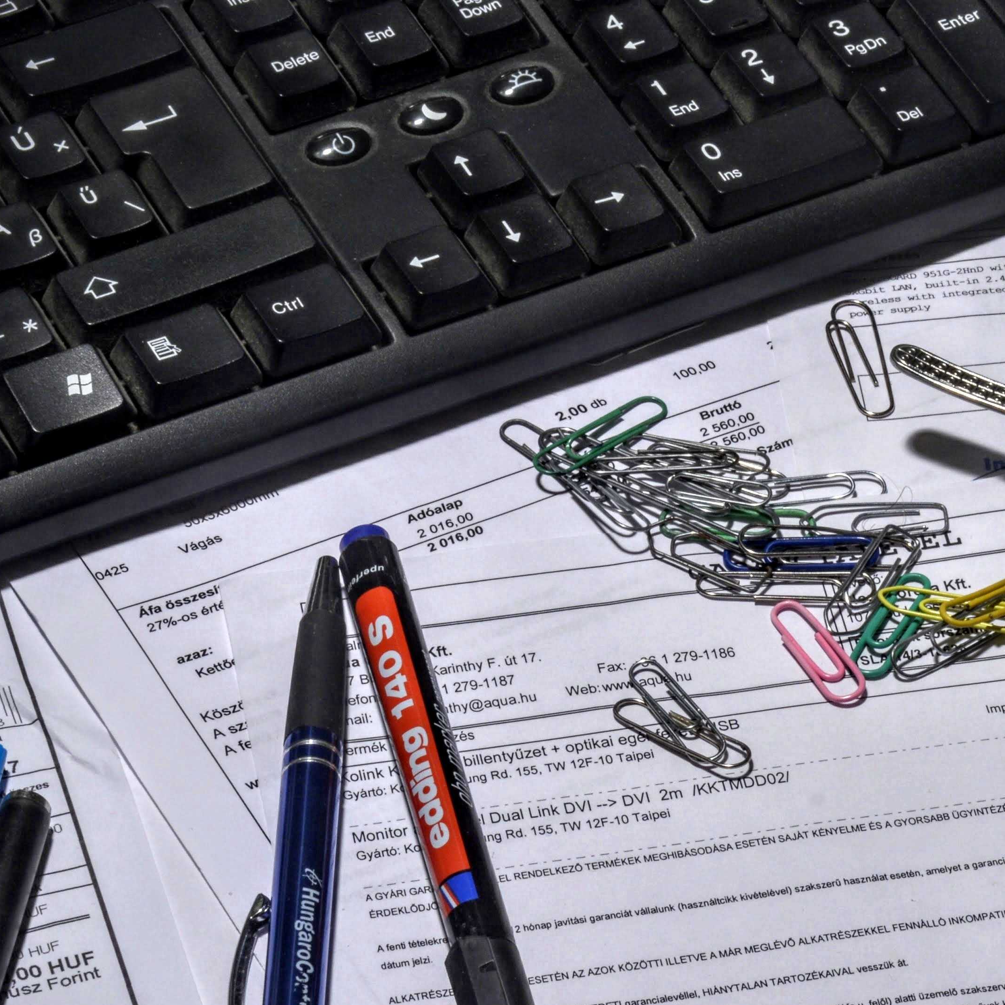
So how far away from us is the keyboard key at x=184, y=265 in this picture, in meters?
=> 0.430 m, roughly.
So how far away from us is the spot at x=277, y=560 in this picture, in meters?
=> 0.436 m, roughly.
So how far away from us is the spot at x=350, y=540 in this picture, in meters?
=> 0.434 m, roughly.
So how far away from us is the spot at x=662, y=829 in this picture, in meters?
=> 0.409 m, roughly.
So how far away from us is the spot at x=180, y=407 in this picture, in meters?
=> 0.427 m, roughly.
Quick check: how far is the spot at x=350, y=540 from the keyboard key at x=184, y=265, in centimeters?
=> Close to 5.7 cm.
